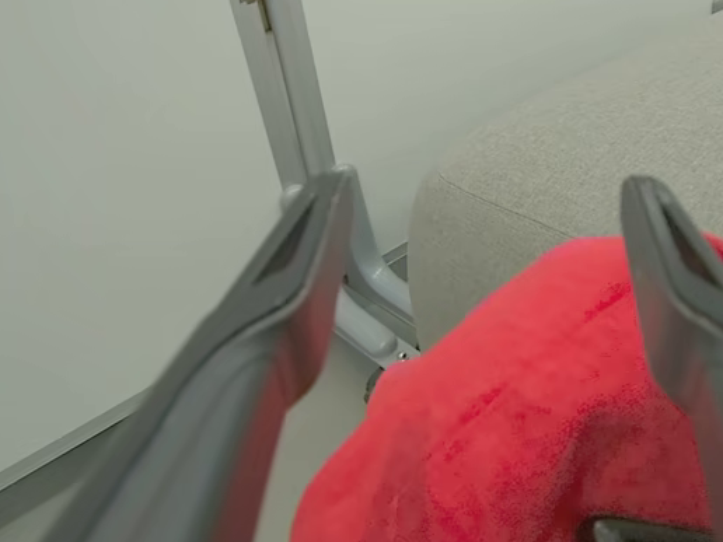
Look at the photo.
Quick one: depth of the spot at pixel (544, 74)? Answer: Maybe 1024 millimetres.
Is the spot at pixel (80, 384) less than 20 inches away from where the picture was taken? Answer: No
